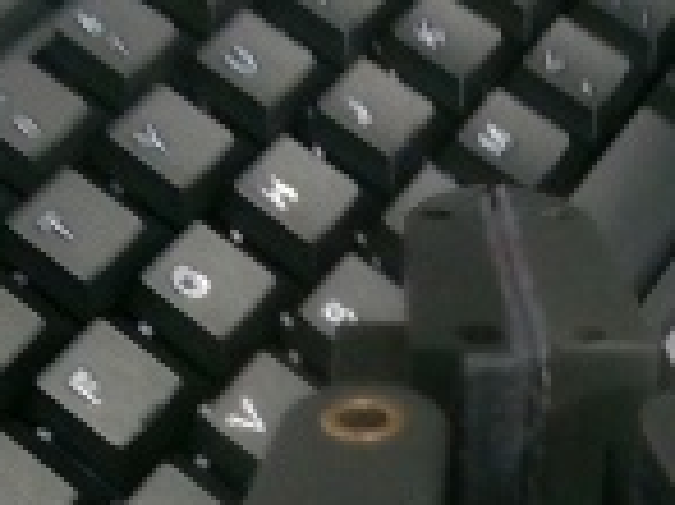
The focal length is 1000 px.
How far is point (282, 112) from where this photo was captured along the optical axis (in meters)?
0.152

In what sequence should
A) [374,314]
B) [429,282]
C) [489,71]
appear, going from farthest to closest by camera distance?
[489,71], [374,314], [429,282]

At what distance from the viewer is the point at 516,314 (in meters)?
0.086

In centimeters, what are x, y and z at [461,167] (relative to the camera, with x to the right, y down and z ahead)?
(1.9, -1.2, 14.9)

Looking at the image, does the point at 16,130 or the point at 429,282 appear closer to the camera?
the point at 429,282

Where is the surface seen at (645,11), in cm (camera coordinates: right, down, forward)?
(5.1, -3.9, 16.5)

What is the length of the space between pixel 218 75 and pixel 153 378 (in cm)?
4.9

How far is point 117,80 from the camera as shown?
0.151 metres

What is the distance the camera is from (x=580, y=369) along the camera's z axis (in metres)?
0.080

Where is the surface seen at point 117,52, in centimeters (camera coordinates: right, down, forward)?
(-3.2, -2.9, 15.3)

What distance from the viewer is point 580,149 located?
154 millimetres

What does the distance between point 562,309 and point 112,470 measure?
0.210ft

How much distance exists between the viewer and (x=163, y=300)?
0.133 meters

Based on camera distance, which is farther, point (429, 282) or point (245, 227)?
point (245, 227)

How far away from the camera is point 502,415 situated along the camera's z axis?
0.264 feet

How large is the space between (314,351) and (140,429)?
0.024m

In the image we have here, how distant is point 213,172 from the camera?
0.476 feet

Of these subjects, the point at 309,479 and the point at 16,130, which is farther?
the point at 16,130

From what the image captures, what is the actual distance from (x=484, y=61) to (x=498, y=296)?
0.076m

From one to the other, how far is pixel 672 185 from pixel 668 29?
3.0 centimetres

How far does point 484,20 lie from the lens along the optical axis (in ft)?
0.529

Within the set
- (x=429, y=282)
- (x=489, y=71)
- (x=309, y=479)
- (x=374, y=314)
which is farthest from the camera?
(x=489, y=71)

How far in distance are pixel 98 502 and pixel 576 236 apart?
0.215ft
